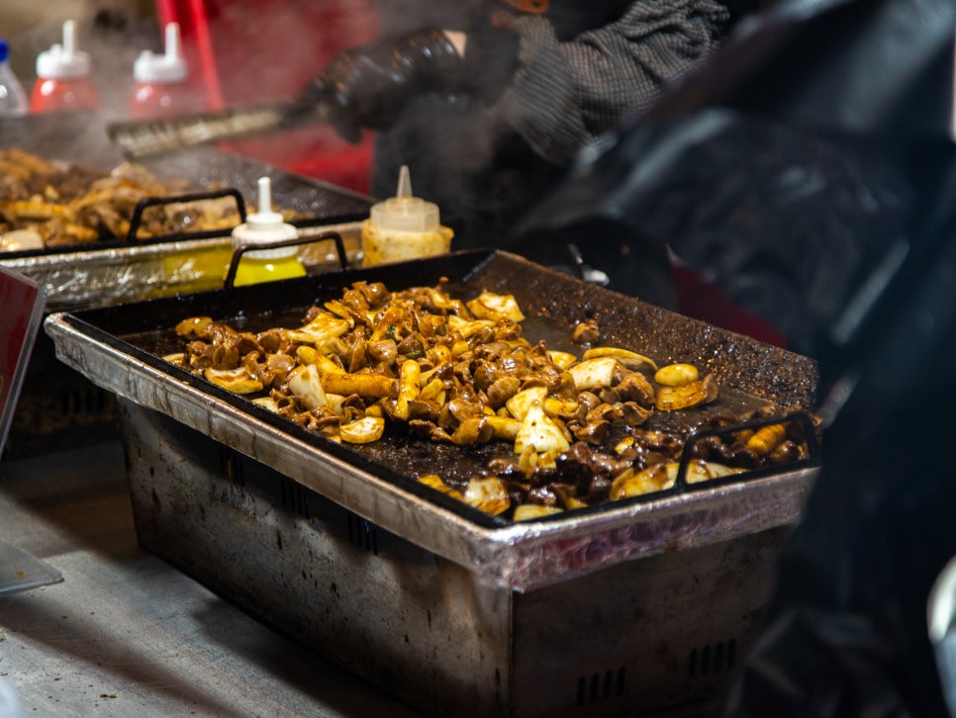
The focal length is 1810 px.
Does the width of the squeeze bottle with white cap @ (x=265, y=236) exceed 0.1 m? No.
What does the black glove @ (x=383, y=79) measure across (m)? 0.09
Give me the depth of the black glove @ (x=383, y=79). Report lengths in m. 2.19
